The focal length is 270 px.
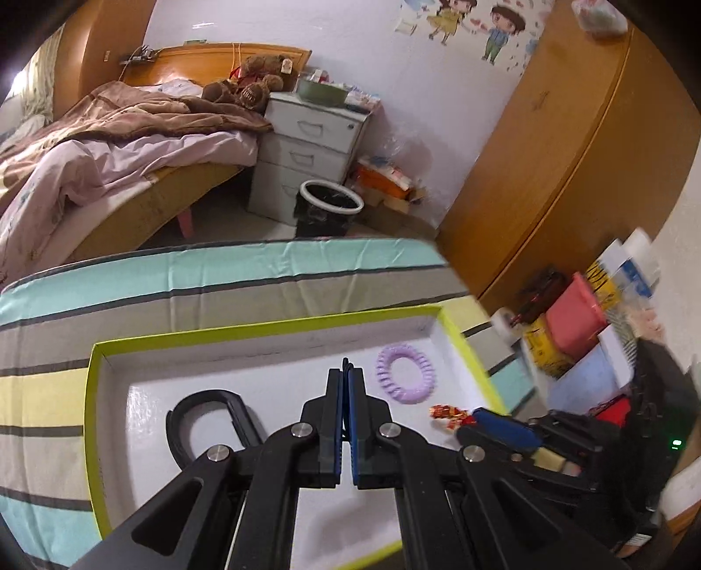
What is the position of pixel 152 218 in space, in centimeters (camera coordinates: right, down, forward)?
(-54.1, -24.5, 57.3)

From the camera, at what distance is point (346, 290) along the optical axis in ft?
0.862

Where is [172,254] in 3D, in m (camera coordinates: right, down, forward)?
(-0.166, -0.050, 0.212)

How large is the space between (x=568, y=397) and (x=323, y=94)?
1367 mm

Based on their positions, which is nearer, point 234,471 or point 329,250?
point 234,471

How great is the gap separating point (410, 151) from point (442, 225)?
49.1 cm

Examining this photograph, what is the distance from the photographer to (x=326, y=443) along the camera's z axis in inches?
2.92

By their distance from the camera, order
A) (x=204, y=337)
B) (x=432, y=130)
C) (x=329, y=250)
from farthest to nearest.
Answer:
(x=432, y=130) → (x=329, y=250) → (x=204, y=337)

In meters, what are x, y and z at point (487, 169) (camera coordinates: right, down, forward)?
(0.690, -0.678, 1.069)

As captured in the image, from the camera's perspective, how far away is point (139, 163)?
1.509ft

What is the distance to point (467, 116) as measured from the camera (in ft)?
3.497

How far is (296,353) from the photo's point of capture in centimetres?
19.6

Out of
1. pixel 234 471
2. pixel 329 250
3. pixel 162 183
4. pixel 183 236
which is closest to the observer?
pixel 234 471

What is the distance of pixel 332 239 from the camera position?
303mm

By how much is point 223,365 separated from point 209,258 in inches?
4.34

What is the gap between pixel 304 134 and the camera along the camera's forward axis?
0.894 meters

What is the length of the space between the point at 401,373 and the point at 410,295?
10.3 centimetres

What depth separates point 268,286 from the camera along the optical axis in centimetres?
23.2

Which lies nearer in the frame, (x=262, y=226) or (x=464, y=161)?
(x=262, y=226)

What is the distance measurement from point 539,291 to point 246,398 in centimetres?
96.1

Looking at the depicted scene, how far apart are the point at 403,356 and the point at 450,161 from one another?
145.2 centimetres

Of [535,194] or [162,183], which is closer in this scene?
[162,183]

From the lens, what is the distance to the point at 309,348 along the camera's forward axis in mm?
201
